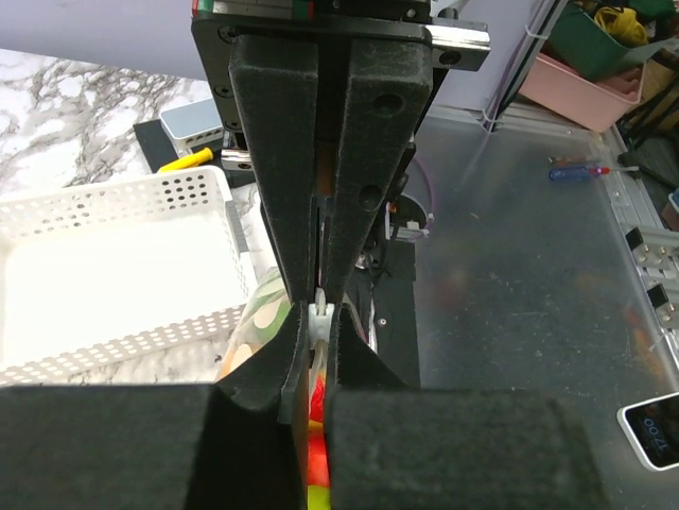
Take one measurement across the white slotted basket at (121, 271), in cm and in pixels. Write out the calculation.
Physical span ≈ 21.4 cm
Edge pixels: (104, 183), (131, 356)
Apparent span = sqrt((131 - 104)^2 + (356 - 183)^2) = 175 px
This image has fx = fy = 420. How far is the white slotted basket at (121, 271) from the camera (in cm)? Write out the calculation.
Distance from the camera = focal length * physical span / apparent span = 420 * 21.4 / 175 = 51.4 cm
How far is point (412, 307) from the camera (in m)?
0.575
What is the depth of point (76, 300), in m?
0.506
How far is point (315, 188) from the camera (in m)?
0.132
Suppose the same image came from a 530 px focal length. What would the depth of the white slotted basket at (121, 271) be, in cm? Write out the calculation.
Distance from the camera = focal length * physical span / apparent span = 530 * 21.4 / 175 = 64.8 cm
